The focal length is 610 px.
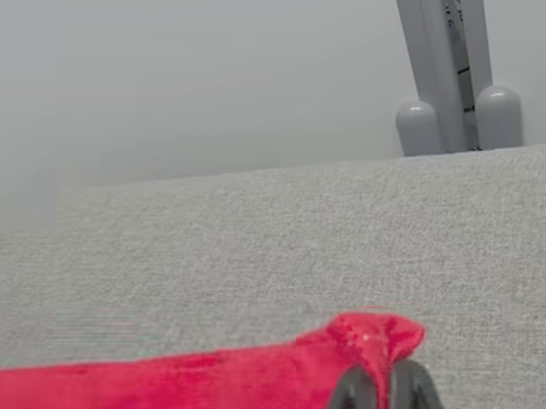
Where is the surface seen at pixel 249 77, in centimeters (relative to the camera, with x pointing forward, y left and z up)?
(62.0, 2.0, 11.5)

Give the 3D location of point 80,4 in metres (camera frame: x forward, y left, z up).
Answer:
(0.626, 0.168, 0.174)

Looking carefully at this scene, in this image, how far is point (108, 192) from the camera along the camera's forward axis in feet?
1.245

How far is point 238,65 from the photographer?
0.614 meters

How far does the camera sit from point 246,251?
27.0cm

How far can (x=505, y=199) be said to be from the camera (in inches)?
9.72

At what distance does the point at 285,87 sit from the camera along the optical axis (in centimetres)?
61.2

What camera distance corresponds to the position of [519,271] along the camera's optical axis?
0.205 meters

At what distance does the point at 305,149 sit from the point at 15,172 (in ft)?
1.231

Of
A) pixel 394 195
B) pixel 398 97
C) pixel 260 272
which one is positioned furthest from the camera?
pixel 398 97

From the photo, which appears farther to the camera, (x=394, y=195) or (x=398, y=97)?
(x=398, y=97)

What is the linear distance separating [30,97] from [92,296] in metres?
0.500

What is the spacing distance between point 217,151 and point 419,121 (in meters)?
0.224

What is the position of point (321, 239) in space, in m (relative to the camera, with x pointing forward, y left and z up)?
(0.259, -0.020, -0.014)

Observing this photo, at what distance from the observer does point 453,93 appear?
0.565 metres

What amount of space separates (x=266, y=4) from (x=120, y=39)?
154mm

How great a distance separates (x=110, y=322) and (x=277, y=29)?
1.253 feet

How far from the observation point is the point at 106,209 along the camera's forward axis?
355 millimetres

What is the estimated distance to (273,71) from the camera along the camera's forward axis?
606mm

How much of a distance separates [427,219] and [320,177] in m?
0.076

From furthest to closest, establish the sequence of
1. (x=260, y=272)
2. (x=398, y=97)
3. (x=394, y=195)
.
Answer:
(x=398, y=97), (x=394, y=195), (x=260, y=272)

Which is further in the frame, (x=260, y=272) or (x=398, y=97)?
(x=398, y=97)
